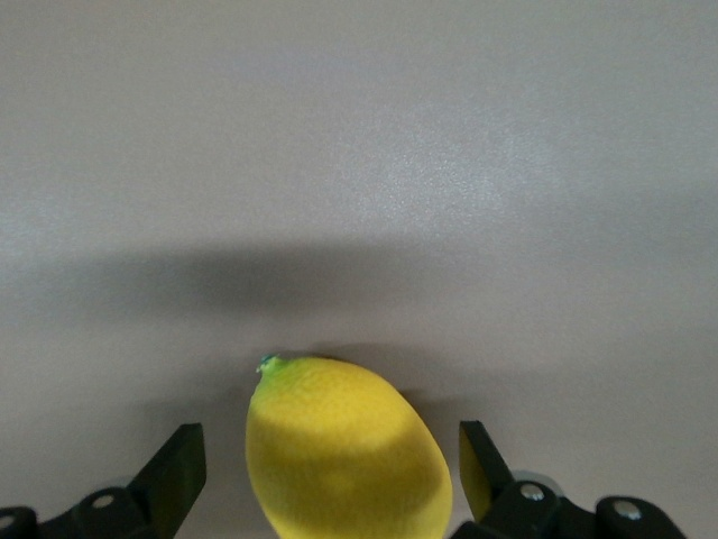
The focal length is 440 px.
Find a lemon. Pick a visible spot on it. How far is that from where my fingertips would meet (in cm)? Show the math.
Where the fingertips would meet: at (333, 429), depth ~ 16.4 cm
Lemon: at (348, 465), depth ~ 14.0 cm
Forward = object depth - fingertip depth = 14.0 - 16.4 = -2.4 cm
Right of the fingertips ~ 0.6 cm
Down from the fingertips ~ 0.3 cm
Distance = sqrt(forward**2 + right**2 + down**2) = sqrt((-2.4)**2 + 0.6**2 + 0.3**2) = 2.5 cm
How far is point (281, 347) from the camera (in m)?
0.193
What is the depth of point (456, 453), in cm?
19.8
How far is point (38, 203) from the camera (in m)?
0.187
